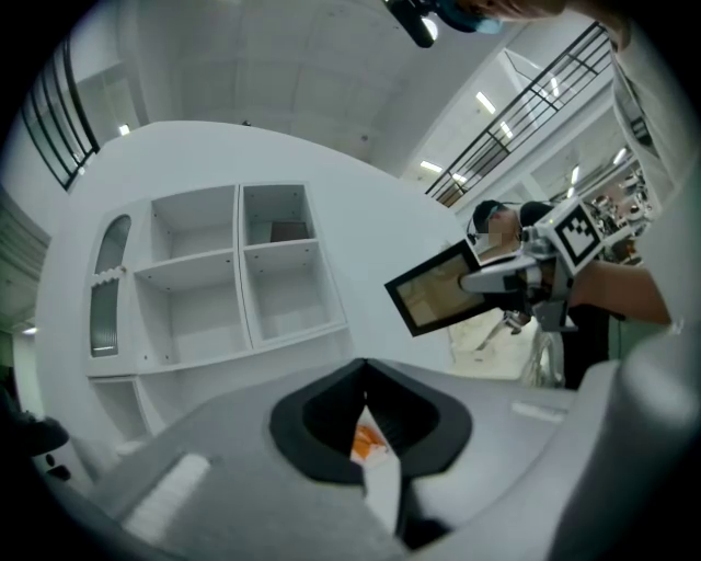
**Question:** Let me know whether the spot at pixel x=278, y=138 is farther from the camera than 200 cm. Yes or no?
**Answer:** No

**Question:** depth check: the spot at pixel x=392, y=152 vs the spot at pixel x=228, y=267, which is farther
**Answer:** spot at pixel x=392, y=152

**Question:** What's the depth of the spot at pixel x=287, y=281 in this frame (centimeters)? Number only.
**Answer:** 72.5

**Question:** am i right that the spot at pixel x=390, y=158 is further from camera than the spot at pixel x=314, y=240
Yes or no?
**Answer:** Yes

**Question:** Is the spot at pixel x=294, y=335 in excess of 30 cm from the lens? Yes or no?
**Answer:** Yes

